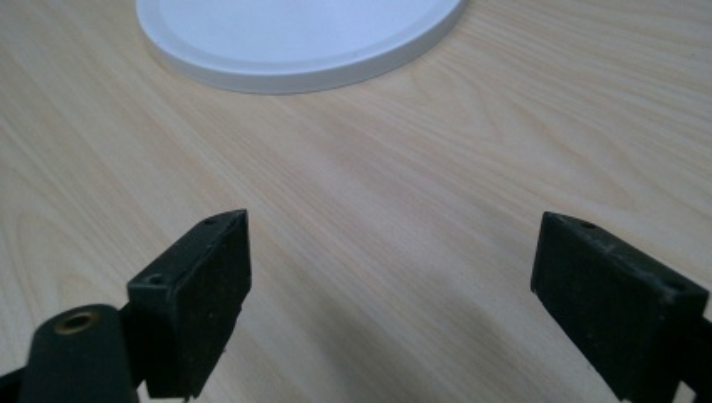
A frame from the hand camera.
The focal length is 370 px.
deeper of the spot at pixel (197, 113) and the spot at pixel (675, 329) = The spot at pixel (197, 113).
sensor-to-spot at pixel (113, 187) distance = 0.161 m.
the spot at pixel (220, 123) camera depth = 0.178 m.
